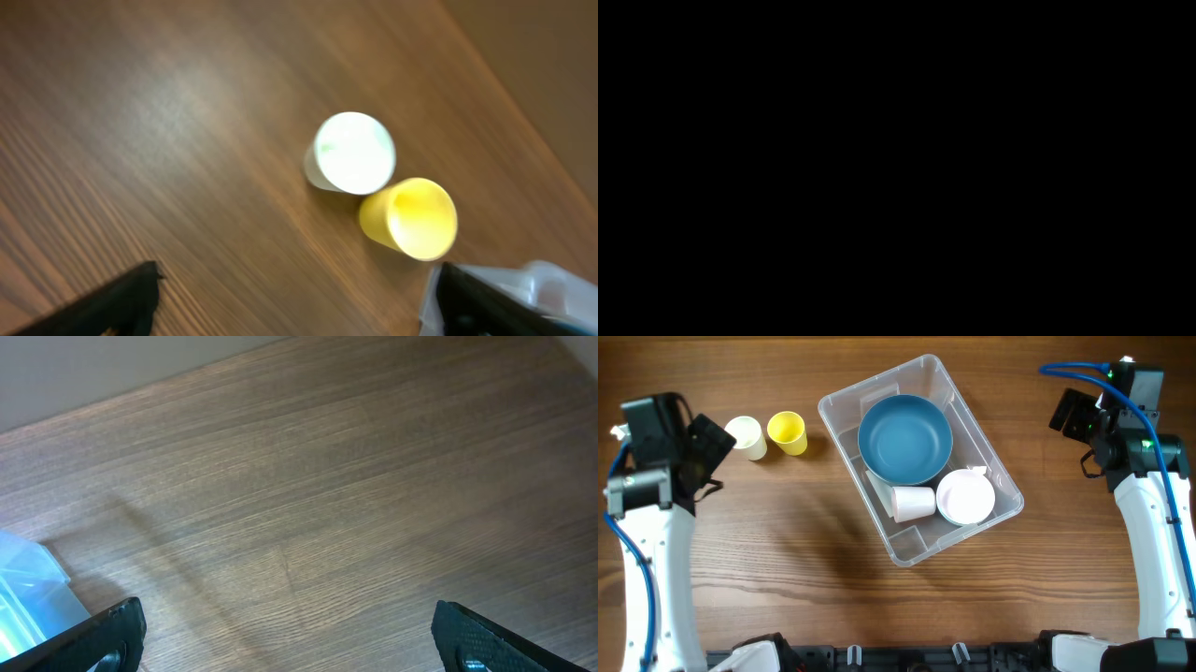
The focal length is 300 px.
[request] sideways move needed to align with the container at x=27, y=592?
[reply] left: 24.7 centimeters
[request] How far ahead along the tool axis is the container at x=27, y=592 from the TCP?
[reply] 14.2 centimeters
